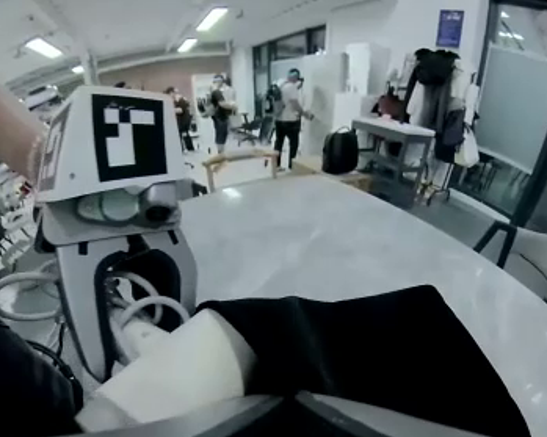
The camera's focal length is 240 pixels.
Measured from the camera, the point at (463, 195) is 243.9 cm away.
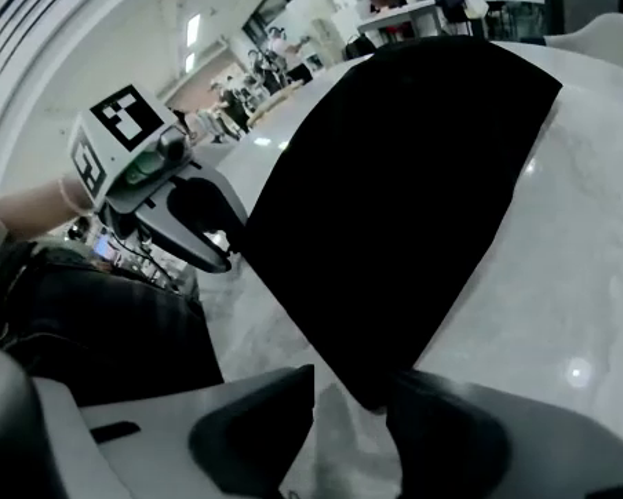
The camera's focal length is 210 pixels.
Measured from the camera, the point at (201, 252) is 18.8 cm away.
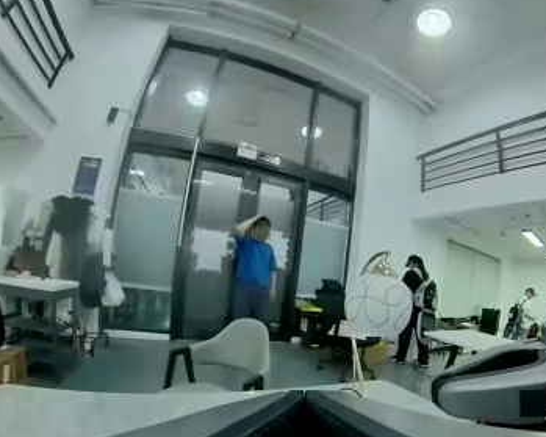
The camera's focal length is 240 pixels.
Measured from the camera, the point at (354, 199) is 390.7 cm away.
